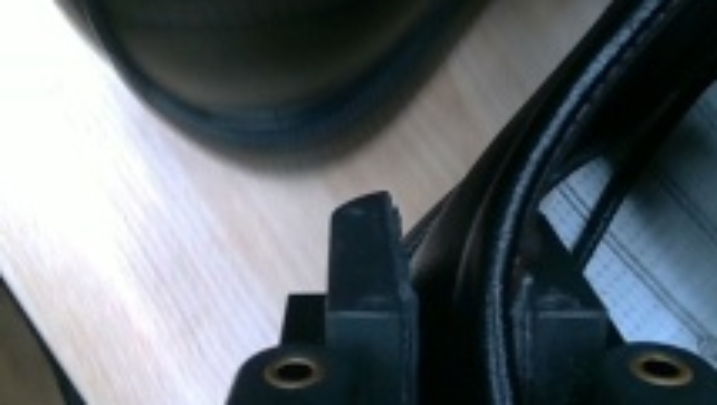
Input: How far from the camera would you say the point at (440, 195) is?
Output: About 0.183m
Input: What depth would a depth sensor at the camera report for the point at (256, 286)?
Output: About 0.186m
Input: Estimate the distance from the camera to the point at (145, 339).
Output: About 0.189m
